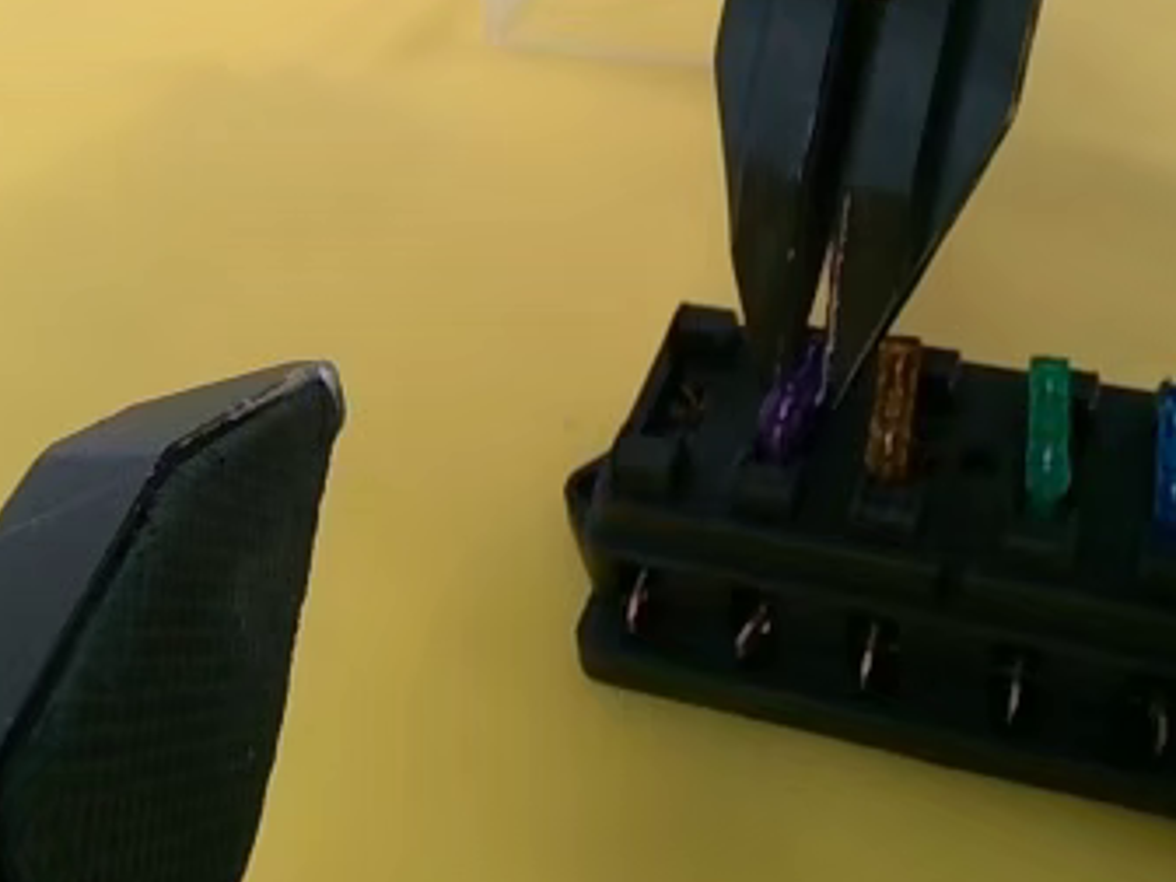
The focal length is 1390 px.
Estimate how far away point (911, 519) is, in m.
0.163
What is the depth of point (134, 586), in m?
0.068
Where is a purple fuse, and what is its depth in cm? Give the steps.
Position in the image: (789, 411)
Opposite edges: (766, 457), (822, 344)
Apparent size = √((822 - 766)² + (457 - 344)²) = 126 px
True size ≈ 1.7 cm
Distance from the camera = focal length × true size / apparent size = 1390 × 1.7 / 126 = 18.8 cm
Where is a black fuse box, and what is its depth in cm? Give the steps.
Position in the image: (1090, 649)
Opposite edges: (932, 761), (1024, 373)
Apparent size = √((1024 - 932)² + (761 - 373)²) = 399 px
True size ≈ 5.0 cm
Distance from the camera = focal length × true size / apparent size = 1390 × 5.0 / 399 = 17.4 cm
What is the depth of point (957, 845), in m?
0.163
